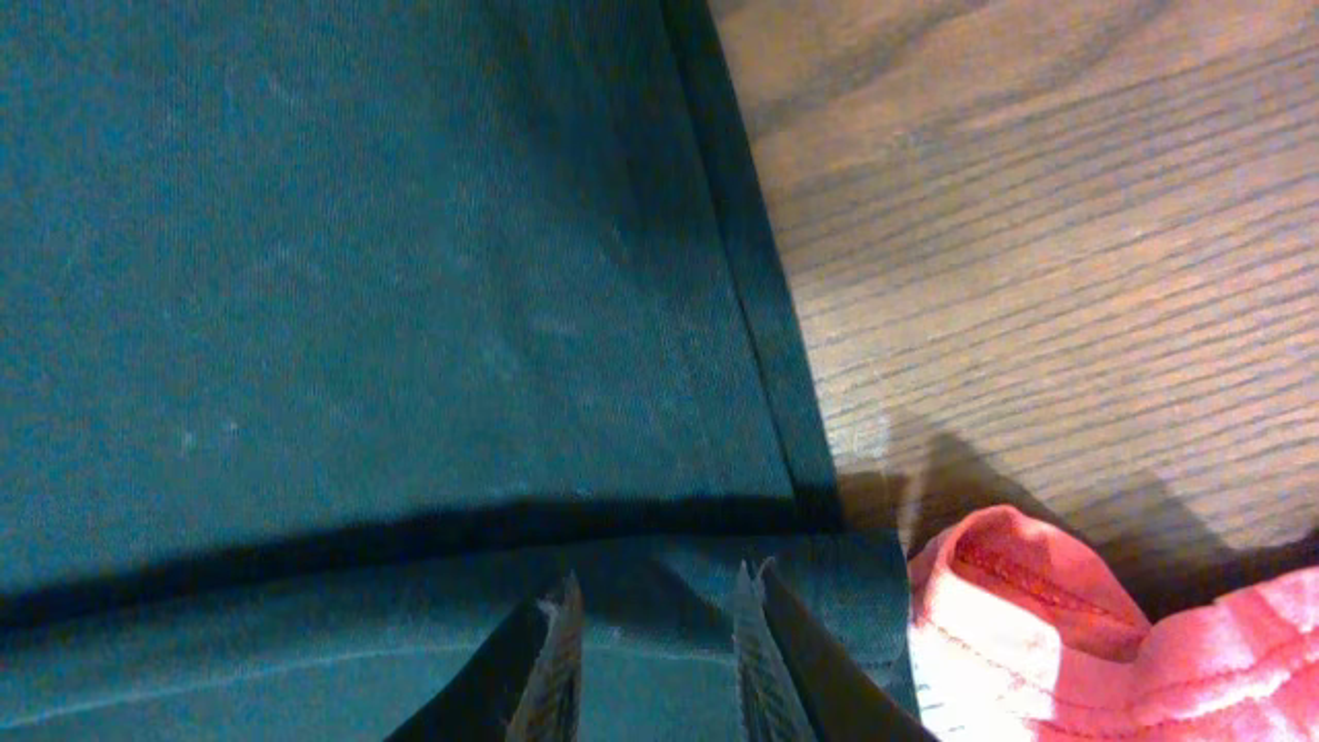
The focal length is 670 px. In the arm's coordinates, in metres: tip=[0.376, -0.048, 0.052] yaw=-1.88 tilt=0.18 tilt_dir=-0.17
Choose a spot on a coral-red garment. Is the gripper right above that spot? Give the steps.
Coral-red garment: pixel (1045, 662)
Spot straight below the gripper: (661, 449)
Error right in the picture ≈ 0.079 m
Error up in the picture ≈ -0.034 m
Picture right, in the arm's axes = (cos(yaw), sin(yaw)) = (cos(-1.88), sin(-1.88)) = (-0.304, -0.953)
Picture up, in the arm's axes = (-sin(yaw), cos(yaw)) = (0.953, -0.304)
Move = error right * picture right + error up * picture up = 0.079 * (-0.304, -0.953) + (-0.034) * (0.953, -0.304) = (-0.056, -0.065) m
New position = tip + move = (0.376, -0.048) + (-0.056, -0.065) = (0.320, -0.113) m
Length of the move = sqrt((-0.056)^2 + (-0.065)^2) = 0.086 m
Lined up (within 0.02 m)? 0.086 >= 0.02, so no
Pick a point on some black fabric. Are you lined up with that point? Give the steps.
Black fabric: pixel (396, 301)
Spot straight below the gripper: (661, 449)
Error right in the picture ≈ -0.059 m
Error up in the picture ≈ 0.035 m
Picture right, in the arm's axes = (cos(yaw), sin(yaw)) = (cos(-1.88), sin(-1.88)) = (-0.304, -0.953)
Picture up, in the arm's axes = (-sin(yaw), cos(yaw)) = (0.953, -0.304)
Move = error right * picture right + error up * picture up = -0.059 * (-0.304, -0.953) + 0.035 * (0.953, -0.304) = (0.051, 0.046) m
New position = tip + move = (0.376, -0.048) + (0.051, 0.046) = (0.427, -0.002) m
Length of the move = sqrt(0.051^2 + 0.046^2) = 0.069 m
Lined up (within 0.02 m)? 0.069 >= 0.02, so no
